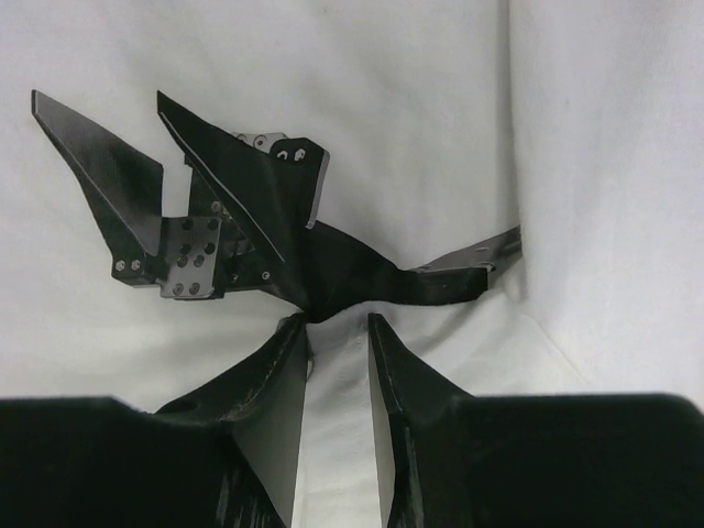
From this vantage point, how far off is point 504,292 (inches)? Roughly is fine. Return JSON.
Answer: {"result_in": 6}
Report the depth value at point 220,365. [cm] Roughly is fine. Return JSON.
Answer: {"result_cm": 16}
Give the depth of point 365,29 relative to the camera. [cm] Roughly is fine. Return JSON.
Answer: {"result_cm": 11}
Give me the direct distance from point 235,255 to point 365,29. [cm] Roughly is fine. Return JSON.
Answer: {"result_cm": 7}
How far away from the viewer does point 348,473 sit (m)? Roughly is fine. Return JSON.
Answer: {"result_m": 0.18}
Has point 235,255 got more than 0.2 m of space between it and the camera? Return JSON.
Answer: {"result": false}
